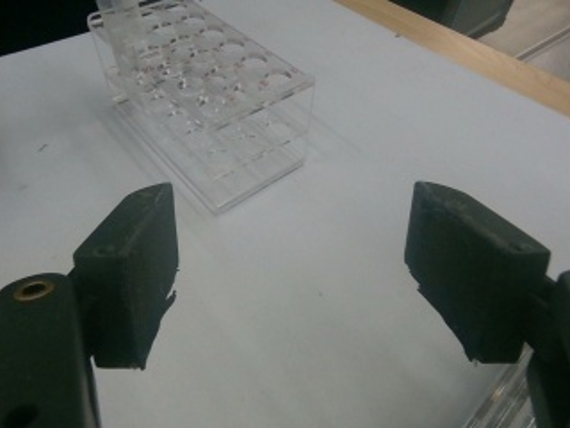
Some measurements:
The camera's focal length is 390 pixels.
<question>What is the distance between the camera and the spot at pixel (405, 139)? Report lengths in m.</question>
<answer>Around 0.315 m</answer>
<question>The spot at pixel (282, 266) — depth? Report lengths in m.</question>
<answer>Around 0.235 m</answer>
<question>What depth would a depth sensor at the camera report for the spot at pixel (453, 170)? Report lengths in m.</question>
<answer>Around 0.297 m</answer>
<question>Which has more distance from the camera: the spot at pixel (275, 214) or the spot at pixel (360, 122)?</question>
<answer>The spot at pixel (360, 122)</answer>
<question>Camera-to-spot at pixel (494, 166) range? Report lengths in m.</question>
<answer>Around 0.301 m</answer>
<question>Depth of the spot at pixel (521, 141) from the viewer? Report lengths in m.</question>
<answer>Around 0.322 m</answer>
